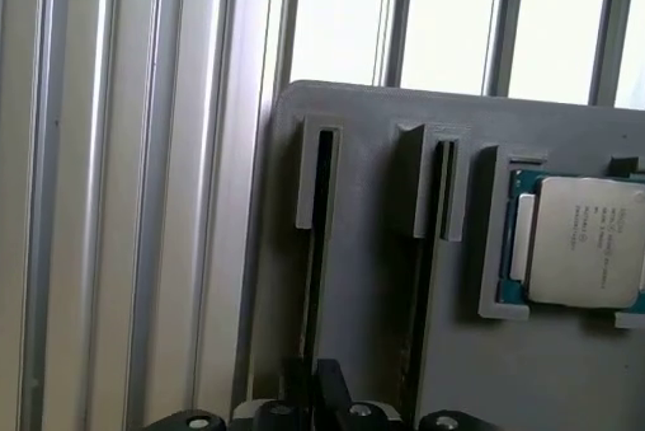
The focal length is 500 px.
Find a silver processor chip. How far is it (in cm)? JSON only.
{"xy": [591, 233], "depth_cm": 16.3}
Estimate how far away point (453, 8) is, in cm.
17.9
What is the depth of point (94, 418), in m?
0.189
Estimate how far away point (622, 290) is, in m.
0.165
